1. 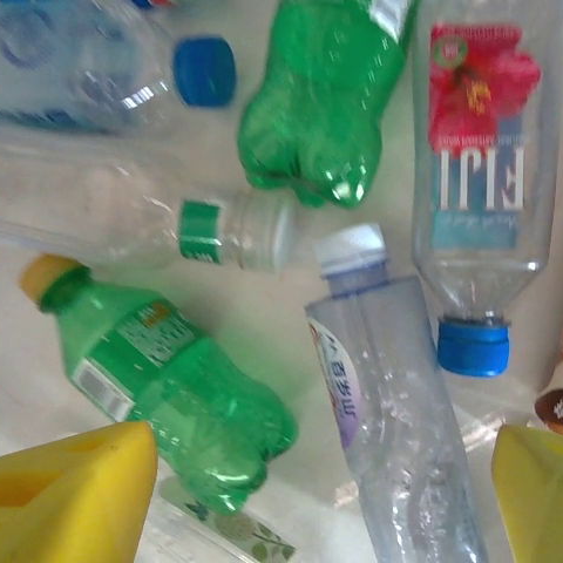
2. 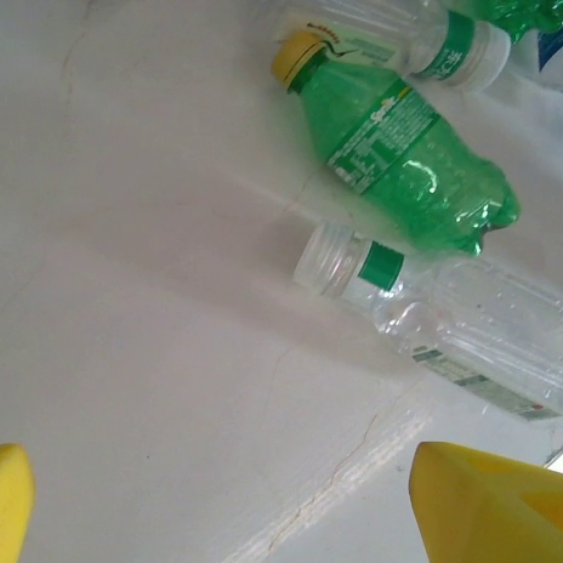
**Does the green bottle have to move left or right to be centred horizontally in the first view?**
Right

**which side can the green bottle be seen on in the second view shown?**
Right

